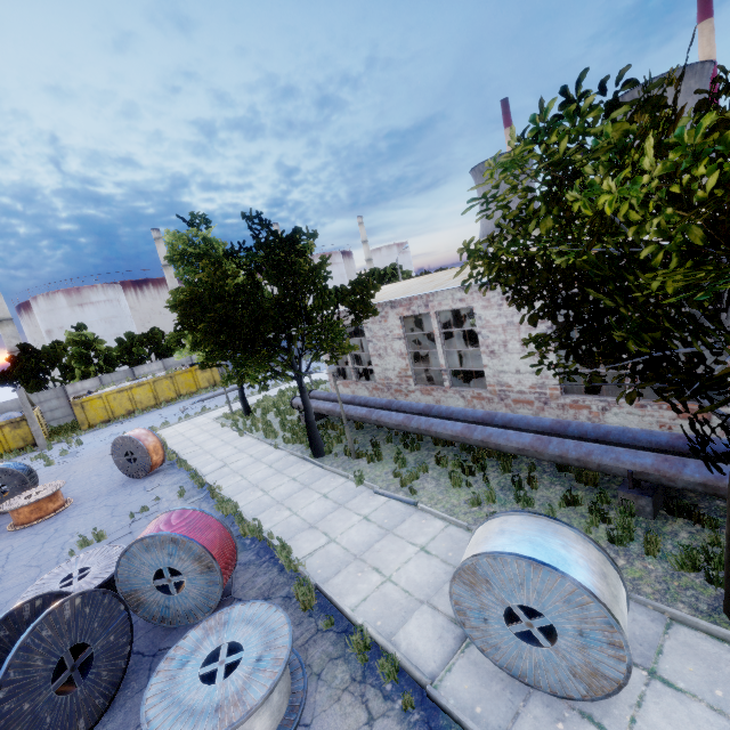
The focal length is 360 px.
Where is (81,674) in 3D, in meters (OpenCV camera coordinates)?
(-4.50, 4.91, 5.79)

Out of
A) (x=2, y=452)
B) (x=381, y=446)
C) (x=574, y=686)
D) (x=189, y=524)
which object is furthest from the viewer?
(x=2, y=452)

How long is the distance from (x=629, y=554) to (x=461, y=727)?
4.14 metres

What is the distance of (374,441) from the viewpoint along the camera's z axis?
13.4 meters

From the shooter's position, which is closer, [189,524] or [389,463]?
[189,524]

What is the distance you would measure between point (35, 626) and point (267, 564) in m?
4.21

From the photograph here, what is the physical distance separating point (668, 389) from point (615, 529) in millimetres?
5105

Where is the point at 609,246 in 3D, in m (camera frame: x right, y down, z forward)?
(2.51, -1.21, 3.75)

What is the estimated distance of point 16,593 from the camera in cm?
972

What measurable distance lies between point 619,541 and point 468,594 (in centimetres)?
369

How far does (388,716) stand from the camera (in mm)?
4906

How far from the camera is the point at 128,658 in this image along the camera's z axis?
6395 millimetres

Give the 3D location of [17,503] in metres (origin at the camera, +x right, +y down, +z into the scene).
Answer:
(-13.30, 5.31, 13.98)

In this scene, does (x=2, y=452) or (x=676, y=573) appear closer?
(x=676, y=573)

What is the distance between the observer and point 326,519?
9.73m

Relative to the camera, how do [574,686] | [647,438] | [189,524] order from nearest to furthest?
[574,686], [189,524], [647,438]

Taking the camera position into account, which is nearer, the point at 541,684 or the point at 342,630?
the point at 541,684

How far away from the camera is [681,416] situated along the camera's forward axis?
9.06 m

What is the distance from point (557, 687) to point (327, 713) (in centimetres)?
310

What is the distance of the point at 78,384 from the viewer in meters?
35.6

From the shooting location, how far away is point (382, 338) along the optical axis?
16828mm

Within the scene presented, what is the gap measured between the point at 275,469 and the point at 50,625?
839 cm

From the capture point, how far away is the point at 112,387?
32.9 m
